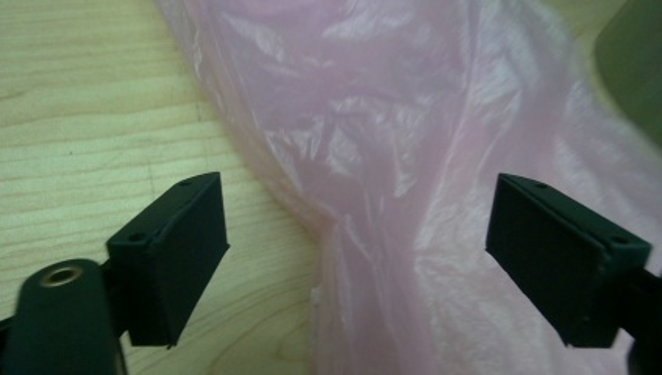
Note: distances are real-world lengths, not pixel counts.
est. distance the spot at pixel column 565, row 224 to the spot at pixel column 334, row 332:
8 cm
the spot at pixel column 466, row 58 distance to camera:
20 cm
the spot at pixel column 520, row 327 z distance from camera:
13 cm
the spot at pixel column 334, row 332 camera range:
12 cm
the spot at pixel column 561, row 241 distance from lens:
7 cm
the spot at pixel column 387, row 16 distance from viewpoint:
21 cm
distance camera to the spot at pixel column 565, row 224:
7 cm
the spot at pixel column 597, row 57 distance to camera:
22 cm
